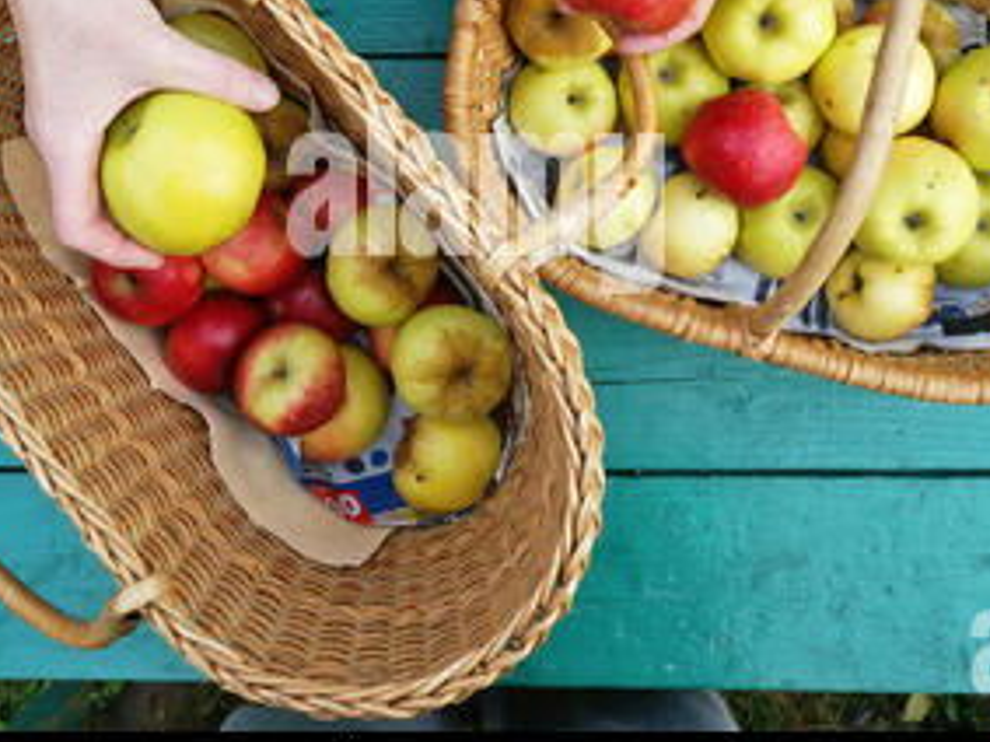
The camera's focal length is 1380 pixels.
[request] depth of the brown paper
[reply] 30.2 in
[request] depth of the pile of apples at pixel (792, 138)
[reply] 29.3 in
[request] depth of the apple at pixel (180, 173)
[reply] 25.5 in
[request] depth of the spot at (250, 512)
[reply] 29.5 in
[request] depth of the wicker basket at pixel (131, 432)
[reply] 28.4 in
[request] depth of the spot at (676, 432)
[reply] 31.8 in
